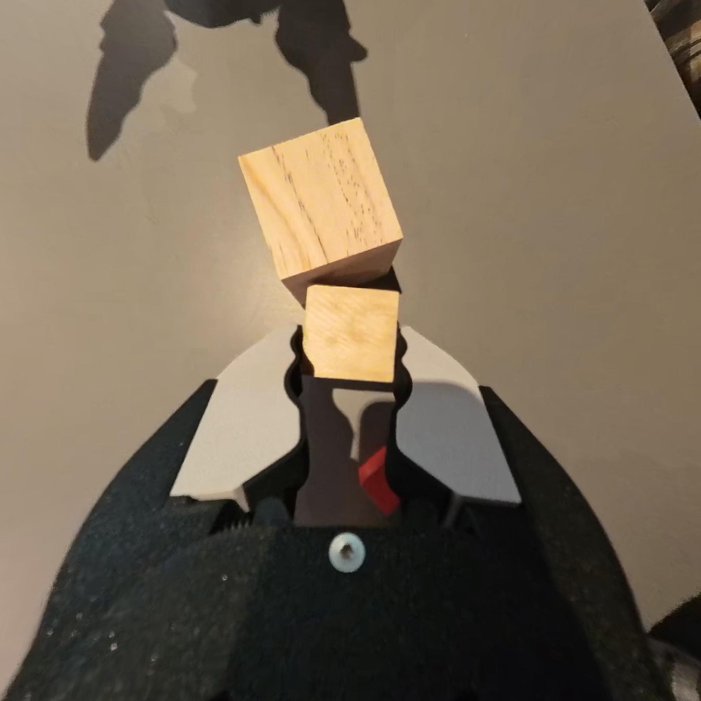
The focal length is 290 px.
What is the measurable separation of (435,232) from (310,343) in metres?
0.100

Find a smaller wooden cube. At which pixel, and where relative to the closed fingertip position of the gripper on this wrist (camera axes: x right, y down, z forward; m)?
(351,337), offset (0.001, 0.005, -0.022)

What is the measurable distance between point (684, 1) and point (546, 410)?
29.2cm

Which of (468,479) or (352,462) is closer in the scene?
(468,479)

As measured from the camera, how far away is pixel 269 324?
0.533 ft

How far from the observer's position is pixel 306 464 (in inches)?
2.96

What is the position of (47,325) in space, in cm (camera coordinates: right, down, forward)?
(-16.6, -1.4, 16.1)

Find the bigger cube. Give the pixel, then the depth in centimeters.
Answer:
[320,204], 11.4 centimeters

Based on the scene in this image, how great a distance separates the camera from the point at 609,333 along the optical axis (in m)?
0.163

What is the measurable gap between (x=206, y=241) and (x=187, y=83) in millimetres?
92

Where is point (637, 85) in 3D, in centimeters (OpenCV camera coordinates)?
(16.4, -15.2, 16.8)

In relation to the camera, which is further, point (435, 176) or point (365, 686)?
point (435, 176)

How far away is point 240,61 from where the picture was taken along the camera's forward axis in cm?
16.8

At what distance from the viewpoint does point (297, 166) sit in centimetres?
11.4

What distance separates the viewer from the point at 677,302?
0.538 ft

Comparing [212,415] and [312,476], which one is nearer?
[212,415]

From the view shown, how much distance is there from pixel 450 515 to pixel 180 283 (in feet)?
0.554

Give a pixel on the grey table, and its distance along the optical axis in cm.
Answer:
[114,265], 16.3 cm

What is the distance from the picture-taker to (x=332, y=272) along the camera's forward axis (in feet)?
0.408

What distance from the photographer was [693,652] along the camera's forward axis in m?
0.156
